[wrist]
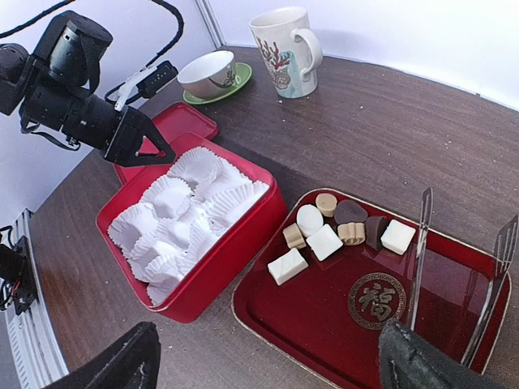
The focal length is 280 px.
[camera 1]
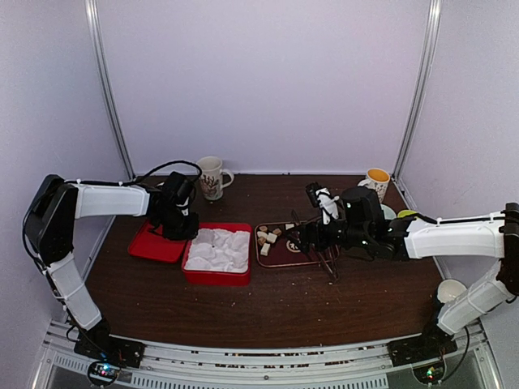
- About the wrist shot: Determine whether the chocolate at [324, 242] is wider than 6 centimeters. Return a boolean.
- False
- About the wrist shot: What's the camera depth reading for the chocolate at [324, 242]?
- 26 centimeters
